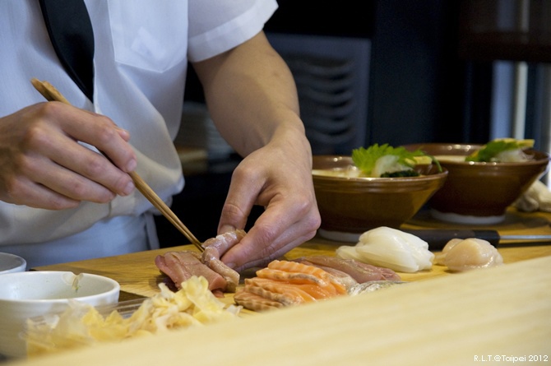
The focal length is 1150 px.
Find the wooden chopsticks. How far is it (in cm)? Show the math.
Pixel: (134, 175)
Opposite edges: (34, 78), (203, 249)
Apparent span = sqrt((203 - 34)**2 + (249 - 78)**2) = 240 px
Real span ~ 23.2 cm
Distance from the camera = focal length * real span / apparent span = 1150 * 23.2 / 240 = 111.2 cm
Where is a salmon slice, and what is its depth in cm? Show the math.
Pixel: (309, 271)
Opposite edges: (272, 261), (345, 286)
Apparent span = sqrt((345 - 272)**2 + (286 - 261)**2) = 77 px
Real span ~ 7.0 cm
Distance from the camera = focal length * real span / apparent span = 1150 * 7.0 / 77 = 104.5 cm
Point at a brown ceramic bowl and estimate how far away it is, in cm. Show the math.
Pixel: (370, 196)
Opposite edges: (317, 200), (442, 183)
Apparent span = sqrt((442 - 317)**2 + (200 - 183)**2) = 126 px
Real span ~ 14.4 cm
Distance from the camera = focal length * real span / apparent span = 1150 * 14.4 / 126 = 131.4 cm
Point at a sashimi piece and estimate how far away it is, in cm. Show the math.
Pixel: (353, 268)
Opposite edges: (296, 259), (400, 279)
Apparent span = sqrt((400 - 296)**2 + (279 - 259)**2) = 106 px
Real span ~ 10.2 cm
Distance from the camera = focal length * real span / apparent span = 1150 * 10.2 / 106 = 110.7 cm
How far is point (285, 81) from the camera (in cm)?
140.2
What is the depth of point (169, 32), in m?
1.374
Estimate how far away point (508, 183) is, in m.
1.442
